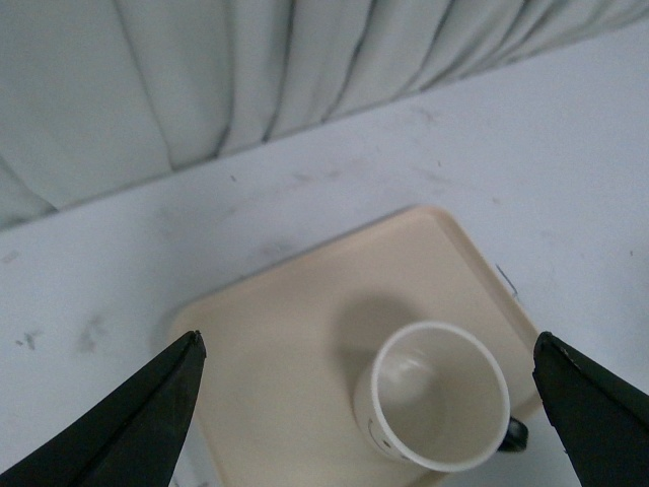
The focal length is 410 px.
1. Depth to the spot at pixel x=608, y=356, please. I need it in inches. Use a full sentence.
From the lens, the spot at pixel x=608, y=356 is about 15.0 inches away.
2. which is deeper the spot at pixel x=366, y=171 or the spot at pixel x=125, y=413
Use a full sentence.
Between the spot at pixel x=366, y=171 and the spot at pixel x=125, y=413, the object deeper in the scene is the spot at pixel x=366, y=171.
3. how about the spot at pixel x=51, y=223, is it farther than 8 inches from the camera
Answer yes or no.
yes
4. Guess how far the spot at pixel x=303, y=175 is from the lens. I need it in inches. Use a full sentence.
Seen from the camera, the spot at pixel x=303, y=175 lies at a depth of 17.7 inches.
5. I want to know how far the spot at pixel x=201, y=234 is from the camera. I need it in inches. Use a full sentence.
Measured from the camera, the spot at pixel x=201, y=234 is 15.5 inches away.
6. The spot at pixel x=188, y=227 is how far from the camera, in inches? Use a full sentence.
Seen from the camera, the spot at pixel x=188, y=227 lies at a depth of 15.6 inches.
